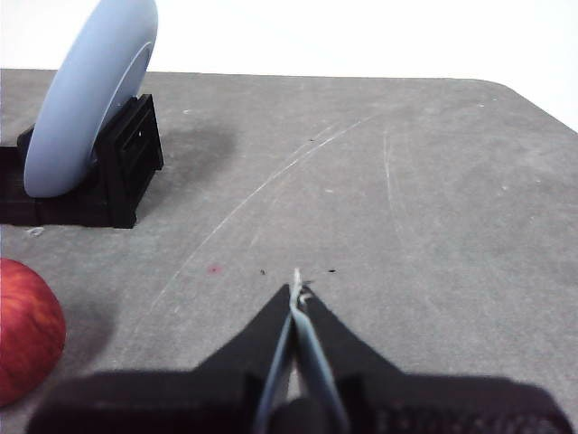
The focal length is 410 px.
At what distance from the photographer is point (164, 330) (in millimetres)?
260

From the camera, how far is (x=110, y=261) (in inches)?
12.26

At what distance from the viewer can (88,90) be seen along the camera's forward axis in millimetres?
264

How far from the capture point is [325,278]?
30.6cm

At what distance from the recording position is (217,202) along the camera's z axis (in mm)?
386

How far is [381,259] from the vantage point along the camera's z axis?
32.6cm

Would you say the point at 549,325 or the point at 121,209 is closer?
the point at 549,325

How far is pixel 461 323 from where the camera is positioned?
0.903 ft

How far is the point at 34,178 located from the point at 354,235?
0.249 m

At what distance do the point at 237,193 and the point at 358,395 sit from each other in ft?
1.144

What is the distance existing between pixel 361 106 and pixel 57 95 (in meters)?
0.452

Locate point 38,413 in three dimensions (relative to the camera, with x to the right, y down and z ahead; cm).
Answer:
(-3.3, 2.6, 5.3)

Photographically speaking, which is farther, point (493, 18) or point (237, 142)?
point (493, 18)

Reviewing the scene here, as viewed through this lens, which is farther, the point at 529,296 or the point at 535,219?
the point at 535,219

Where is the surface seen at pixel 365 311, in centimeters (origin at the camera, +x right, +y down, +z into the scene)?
(4.8, 6.6, 28.1)

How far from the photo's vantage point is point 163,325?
0.865 feet

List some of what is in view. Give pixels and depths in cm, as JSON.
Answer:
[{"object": "blue plate", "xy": [86, 109], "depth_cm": 27.0}, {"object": "apple", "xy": [22, 330], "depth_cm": 19.3}]

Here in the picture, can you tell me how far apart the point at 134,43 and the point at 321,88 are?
437 mm
